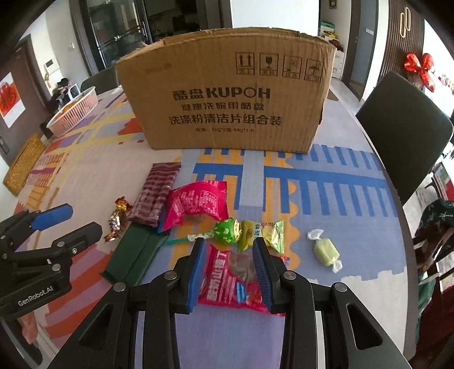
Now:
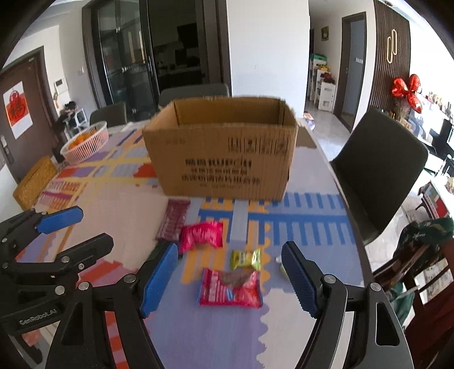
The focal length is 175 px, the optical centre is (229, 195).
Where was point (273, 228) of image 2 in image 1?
[300, 189]
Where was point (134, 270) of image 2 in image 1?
[109, 253]
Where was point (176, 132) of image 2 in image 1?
[159, 52]
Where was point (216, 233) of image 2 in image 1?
[217, 197]
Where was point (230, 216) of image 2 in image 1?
[239, 172]
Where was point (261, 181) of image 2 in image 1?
[283, 121]
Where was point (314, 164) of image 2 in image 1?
[339, 116]
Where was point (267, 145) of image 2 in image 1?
[294, 65]
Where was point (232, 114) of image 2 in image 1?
hidden
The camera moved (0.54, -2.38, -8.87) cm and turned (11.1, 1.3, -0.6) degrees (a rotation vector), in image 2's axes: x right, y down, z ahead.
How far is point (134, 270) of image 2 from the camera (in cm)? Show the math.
Same point in image 1: (109, 253)
Lens distortion: too large to triangulate
Depth ~ 23.2 cm
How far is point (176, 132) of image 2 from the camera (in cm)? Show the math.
Same point in image 1: (159, 52)
Lens distortion: too large to triangulate
Depth ~ 23.0 cm
